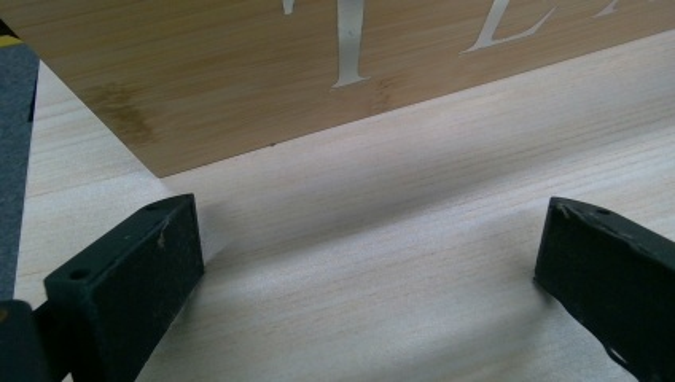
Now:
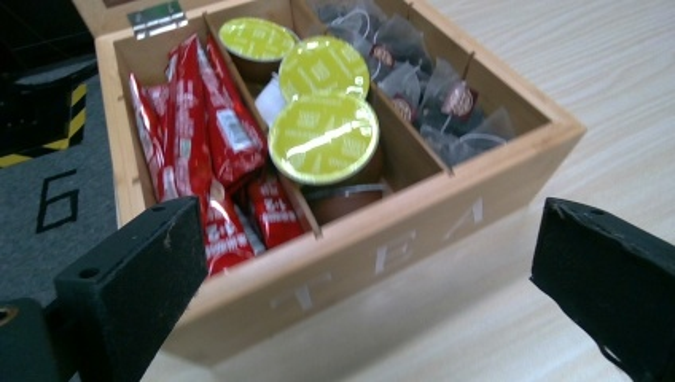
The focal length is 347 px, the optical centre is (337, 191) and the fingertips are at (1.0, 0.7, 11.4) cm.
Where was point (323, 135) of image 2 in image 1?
out of view
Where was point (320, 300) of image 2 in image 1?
[373, 74]
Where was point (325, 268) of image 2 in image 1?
out of view
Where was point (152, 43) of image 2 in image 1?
out of view
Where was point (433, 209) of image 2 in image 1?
out of view
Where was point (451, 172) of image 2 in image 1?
out of view
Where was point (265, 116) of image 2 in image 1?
out of view
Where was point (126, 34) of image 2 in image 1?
out of view
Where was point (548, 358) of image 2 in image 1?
out of view
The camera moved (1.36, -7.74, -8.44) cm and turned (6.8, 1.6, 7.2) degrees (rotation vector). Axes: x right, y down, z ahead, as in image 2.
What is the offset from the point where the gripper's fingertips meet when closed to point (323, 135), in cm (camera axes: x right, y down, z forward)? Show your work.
In image 1: out of view, so can't triangulate
Depth by eye ≈ 16.8 cm
Right of the camera = (x − centre x) × depth / focal length = (323 − 337) × 16.8 / 347 = -0.7 cm
Down from the camera = (y − centre y) × depth / focal length = (135 − 191) × 16.8 / 347 = -2.7 cm
From the fingertips = (right, down, depth) − fingertips = (-0.7, -2.7, 16.8) − (1.0, 0.7, 11.4) = (-1.7, -3.4, 5.4) cm
If I closed now, would that point be between the fingertips? no
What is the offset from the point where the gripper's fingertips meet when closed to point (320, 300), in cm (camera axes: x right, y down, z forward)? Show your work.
In image 1: (373, 74)
Lens distortion: small
With the camera's turn undone = (373, 74) rotated by (-6.8, -1.6, -7.2) degrees = (350, 116)
Parallax in y = 116 − 300 = -184 px
Pixels from centre = 116 − 191 = -75 px
Depth = (focal length × move down − pixels from centre × move ahead) / parallax = (347 × (-7.74) − (-75) × (-8.44)) / (-184) = (-2685.78 − 633) / (-184) = -3318.78 / (-184) = 18.0 cm
Right of the camera = (x − centre x) × depth / focal length = (320 − 337) × 18.0 / 347 = -0.9 cm
Down from the camera = (y − centre y) × depth / focal length = (300 − 191) × 18.0 / 347 = 5.7 cm
From the fingertips = (right, down, depth) − fingertips = (-0.9, 5.7, 18.0) − (1.0, 0.7, 11.4) = (-1.9, 5.0, 6.6) cm
If I closed now, would that point be between the fingertips? no
